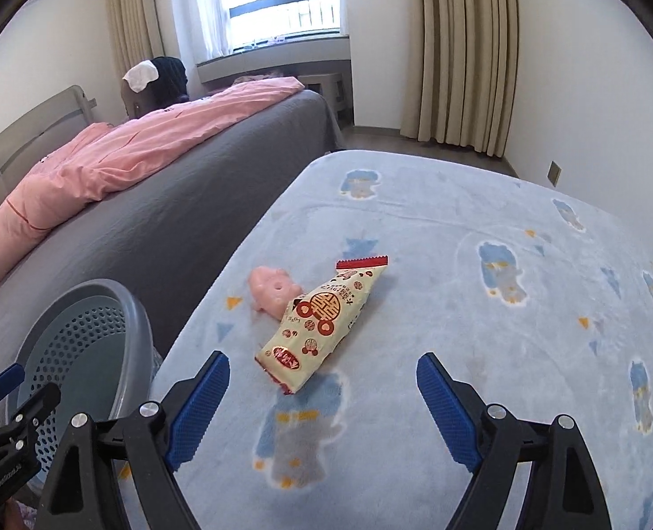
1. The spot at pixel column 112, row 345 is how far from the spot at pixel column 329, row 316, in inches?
13.3
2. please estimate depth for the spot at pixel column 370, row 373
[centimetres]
17.3
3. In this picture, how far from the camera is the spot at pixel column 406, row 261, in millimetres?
247
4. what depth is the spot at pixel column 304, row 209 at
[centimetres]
31.9
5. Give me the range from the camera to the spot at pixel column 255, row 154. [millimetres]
611
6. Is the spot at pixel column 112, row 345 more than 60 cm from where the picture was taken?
No.
